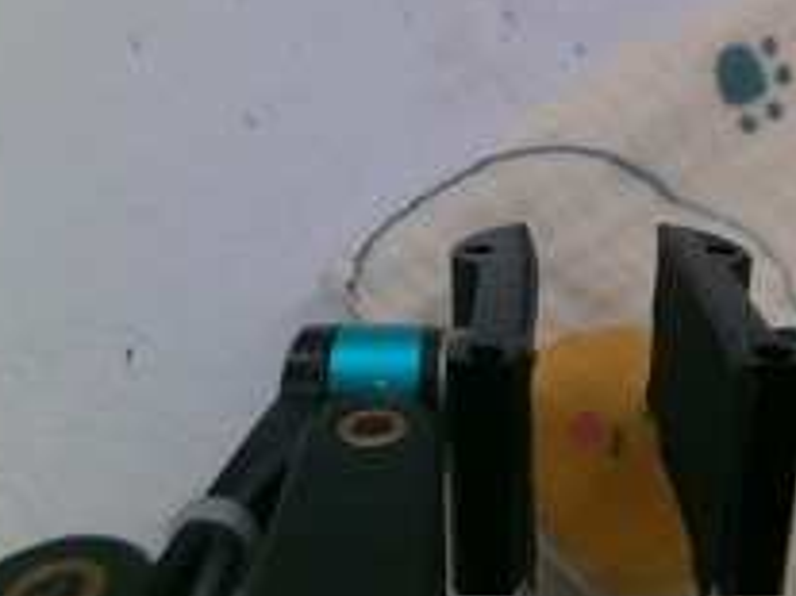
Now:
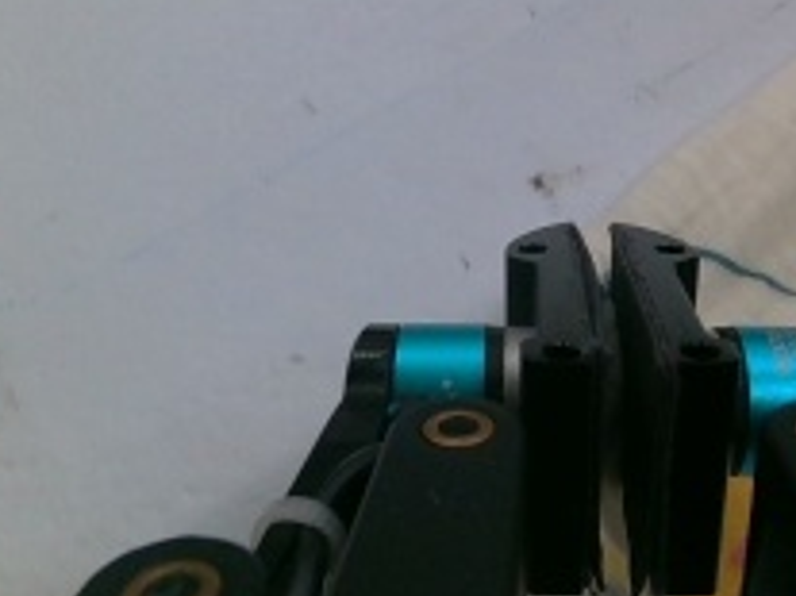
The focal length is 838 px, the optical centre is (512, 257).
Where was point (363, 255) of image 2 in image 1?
[23, 43]
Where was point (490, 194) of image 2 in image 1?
out of view
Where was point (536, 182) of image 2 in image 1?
out of view
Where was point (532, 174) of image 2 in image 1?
out of view
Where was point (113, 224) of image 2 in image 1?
out of view
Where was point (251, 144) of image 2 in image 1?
out of view
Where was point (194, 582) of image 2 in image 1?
on the gripper
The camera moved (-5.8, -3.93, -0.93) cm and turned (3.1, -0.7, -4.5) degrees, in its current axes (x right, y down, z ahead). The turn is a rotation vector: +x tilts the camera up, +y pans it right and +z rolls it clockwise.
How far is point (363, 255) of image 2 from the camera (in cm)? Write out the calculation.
In image 1: (23, 43)
Lens distortion: small
Corrected for the turn = (23, 43) rotated by (-3.1, 0.7, 4.5) degrees = (59, 56)
Parallax in x = 59 - 363 = -304 px
Pixels from centre = 59 - 512 = -453 px
Depth = (focal length * move right - pixels from centre * move ahead) / parallax = (838 * (-5.8) - (-453) * (-0.93)) / (-304) = (-4860.4 - 421.29) / (-304) = -5281.69 / (-304) = 17.4 cm
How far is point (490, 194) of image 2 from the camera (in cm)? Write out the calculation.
In image 1: out of view, so can't triangulate
Depth ≈ 18.4 cm
